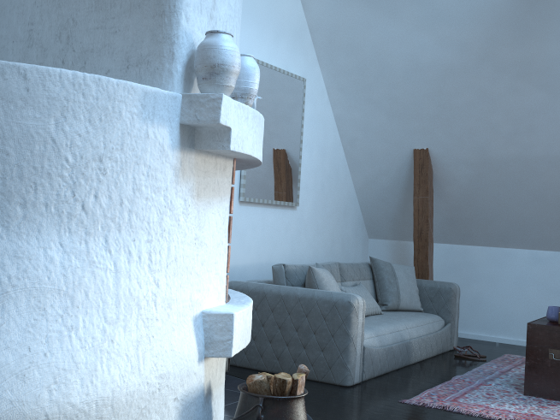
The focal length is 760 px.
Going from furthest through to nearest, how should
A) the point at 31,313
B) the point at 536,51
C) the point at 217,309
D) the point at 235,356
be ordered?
the point at 536,51, the point at 235,356, the point at 217,309, the point at 31,313

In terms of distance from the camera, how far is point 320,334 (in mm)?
5191

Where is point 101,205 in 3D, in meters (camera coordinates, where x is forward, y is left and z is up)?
(2.89, 0.69, 0.02)

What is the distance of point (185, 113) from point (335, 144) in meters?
4.60

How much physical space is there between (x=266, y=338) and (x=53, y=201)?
290 centimetres

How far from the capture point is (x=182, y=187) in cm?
325

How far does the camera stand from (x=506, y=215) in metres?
7.51

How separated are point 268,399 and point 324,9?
4.45 metres

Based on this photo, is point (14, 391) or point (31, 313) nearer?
point (14, 391)

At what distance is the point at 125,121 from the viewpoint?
2.96 metres

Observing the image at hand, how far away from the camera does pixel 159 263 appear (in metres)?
3.10

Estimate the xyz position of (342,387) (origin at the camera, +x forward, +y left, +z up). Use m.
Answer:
(5.08, -0.41, -1.18)

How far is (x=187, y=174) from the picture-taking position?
10.8 ft

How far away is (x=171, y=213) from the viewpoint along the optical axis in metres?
3.18

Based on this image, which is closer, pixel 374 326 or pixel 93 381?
pixel 93 381

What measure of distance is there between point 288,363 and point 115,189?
8.93 ft

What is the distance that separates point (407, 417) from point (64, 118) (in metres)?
2.71

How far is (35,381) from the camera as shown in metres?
2.48

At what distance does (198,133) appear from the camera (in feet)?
10.9

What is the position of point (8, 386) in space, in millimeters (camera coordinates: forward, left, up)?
(2407, 873, -568)

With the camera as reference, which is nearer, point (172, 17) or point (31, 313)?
point (31, 313)

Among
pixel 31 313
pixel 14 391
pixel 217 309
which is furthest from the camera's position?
pixel 217 309

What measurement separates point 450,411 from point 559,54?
10.5 ft
